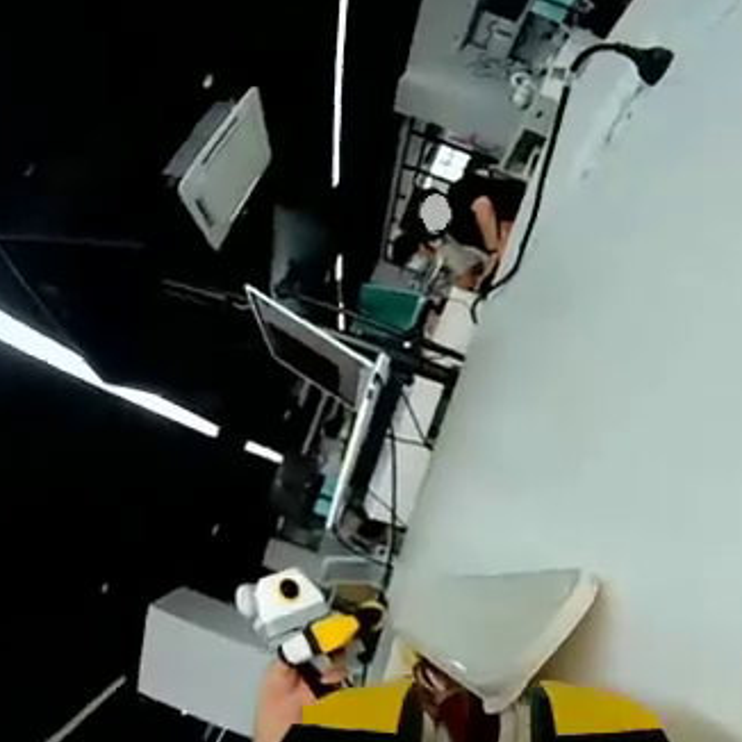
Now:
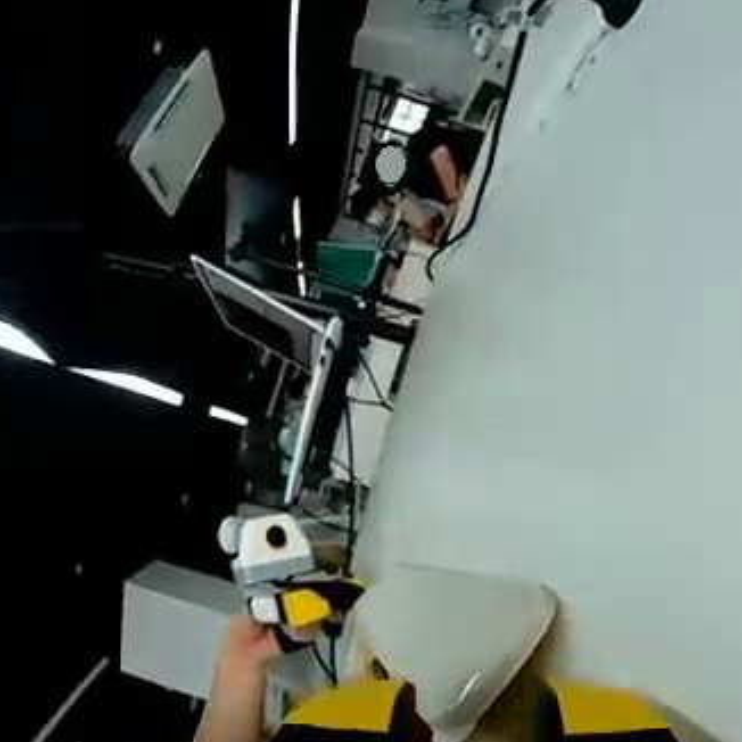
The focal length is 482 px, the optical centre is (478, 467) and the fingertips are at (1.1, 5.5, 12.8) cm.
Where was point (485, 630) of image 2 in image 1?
[522, 619]
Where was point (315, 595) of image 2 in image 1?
[346, 617]
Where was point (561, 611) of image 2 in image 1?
[600, 599]
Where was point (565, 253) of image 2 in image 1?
[607, 290]
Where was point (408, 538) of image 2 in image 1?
[449, 551]
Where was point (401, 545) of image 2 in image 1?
[443, 557]
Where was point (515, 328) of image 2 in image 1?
[560, 358]
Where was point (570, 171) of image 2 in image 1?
[611, 218]
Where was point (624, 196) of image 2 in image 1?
[660, 238]
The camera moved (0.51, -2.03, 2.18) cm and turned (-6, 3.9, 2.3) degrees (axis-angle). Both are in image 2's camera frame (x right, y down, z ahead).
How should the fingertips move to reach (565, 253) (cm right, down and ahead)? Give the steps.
Same point in image 1: (607, 290)
Lens distortion: too large to triangulate
Estimated depth ≈ 21.3 cm
Right of the camera ≈ 4.2 cm
Down from the camera ≈ -10.3 cm
Offset = (right, down, depth) - fingertips = (4.2, -10.3, 21.3) - (1.1, 5.5, 12.8) = (3.1, -15.8, 8.5) cm
Between the fingers? no
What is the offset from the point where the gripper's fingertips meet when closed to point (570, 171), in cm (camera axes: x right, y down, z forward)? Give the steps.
Same point in image 1: (611, 218)
Lens distortion: too large to triangulate
Estimated depth ≈ 24.2 cm
Right of the camera ≈ 5.4 cm
Down from the camera ≈ -17.5 cm
Offset = (right, down, depth) - fingertips = (5.4, -17.5, 24.2) - (1.1, 5.5, 12.8) = (4.3, -23.0, 11.4) cm
Between the fingers? no
